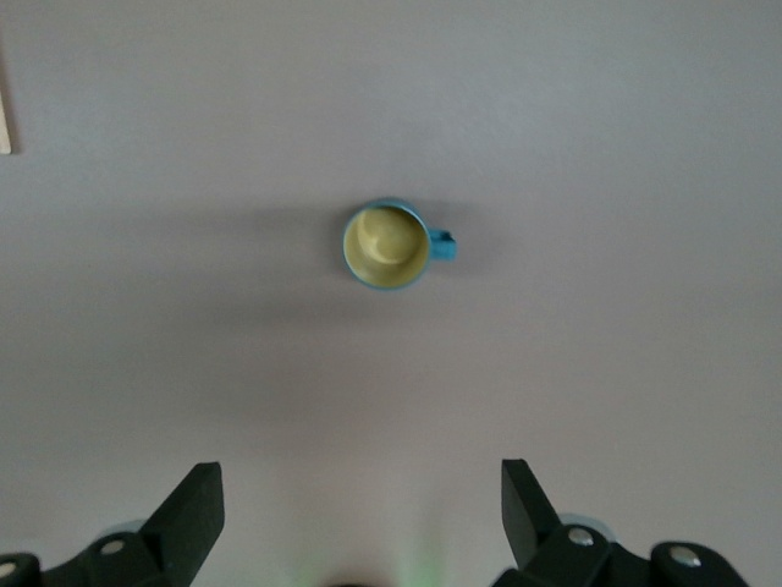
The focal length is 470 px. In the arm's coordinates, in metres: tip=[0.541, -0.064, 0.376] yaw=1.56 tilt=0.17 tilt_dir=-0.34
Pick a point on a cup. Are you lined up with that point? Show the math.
Cup: at (389, 245)
Where the gripper would land: (399, 256)
Error right in the picture ≈ -0.011 m
Error up in the picture ≈ 0.013 m
Picture right, in the arm's axes = (cos(yaw), sin(yaw)) = (cos(1.56), sin(1.56)) = (0.011, 1.000)
Picture up, in the arm's axes = (-sin(yaw), cos(yaw)) = (-1.000, 0.011)
Move = error right × picture right + error up × picture up = -0.011 × (0.011, 1.000) + 0.013 × (-1.000, 0.011) = (-0.013, -0.011) m
New position = tip + move = (0.541, -0.064) + (-0.013, -0.011) = (0.528, -0.075) m
Length of the move = √((-0.013)² + (-0.011)²) = 0.017 m
Lined up (within 0.02 m)? 0.017 < 0.02, so yes
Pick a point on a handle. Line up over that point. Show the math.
Handle: at (444, 245)
Where the gripper would land: (399, 256)
Error right in the picture ≈ 0.045 m
Error up in the picture ≈ 0.025 m
Picture right, in the arm's axes = (cos(yaw), sin(yaw)) = (cos(1.56), sin(1.56)) = (0.011, 1.000)
Picture up, in the arm's axes = (-sin(yaw), cos(yaw)) = (-1.000, 0.011)
Move = error right × picture right + error up × picture up = 0.045 × (0.011, 1.000) + 0.025 × (-1.000, 0.011) = (-0.025, 0.045) m
New position = tip + move = (0.541, -0.064) + (-0.025, 0.045) = (0.516, -0.019) m
Length of the move = √((-0.025)² + 0.045²) = 0.051 m
Lined up to begin with (within 0.02 m)? 0.051 ≥ 0.02, so no
